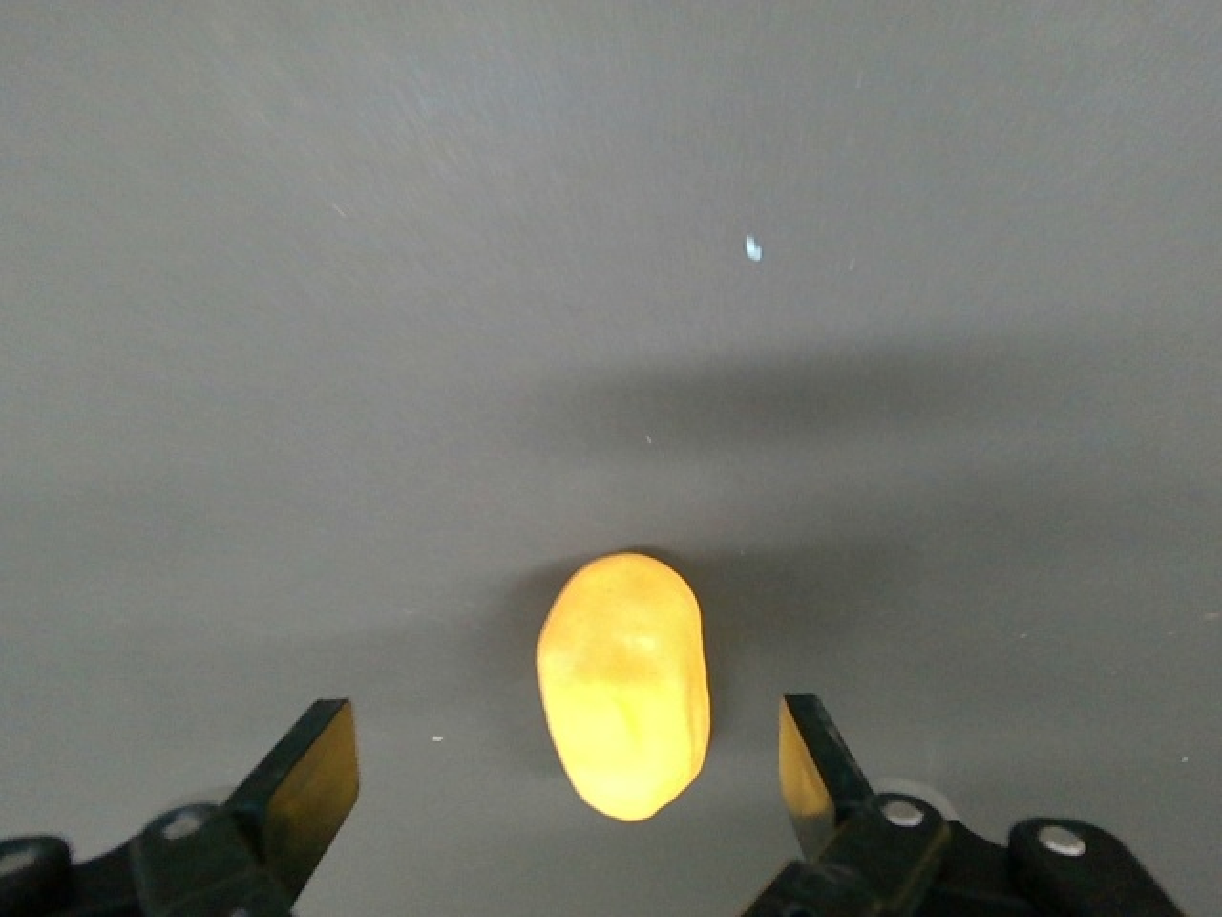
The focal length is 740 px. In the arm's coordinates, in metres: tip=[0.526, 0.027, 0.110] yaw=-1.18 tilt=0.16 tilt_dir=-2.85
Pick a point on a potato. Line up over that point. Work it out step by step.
Potato: pixel (625, 684)
Going straight down, the gripper lands at: (589, 593)
Offset right in the picture ≈ 0.012 m
Offset up in the picture ≈ -0.024 m
Picture right, in the arm's axes = (cos(yaw), sin(yaw)) = (cos(-1.18), sin(-1.18)) = (0.381, -0.925)
Picture up, in the arm's axes = (-sin(yaw), cos(yaw)) = (0.925, 0.381)
Move = offset right * picture right + offset up * picture up = 0.012 * (0.381, -0.925) + (-0.024) * (0.925, 0.381) = (-0.018, -0.020) m
Target = tip + move = (0.526, 0.027) + (-0.018, -0.020) = (0.508, 0.007) m
Distance to move = sqrt((-0.018)^2 + (-0.020)^2) = 0.027 m
Lined up to begin with (within 0.02 m)? 0.027 >= 0.02, so no
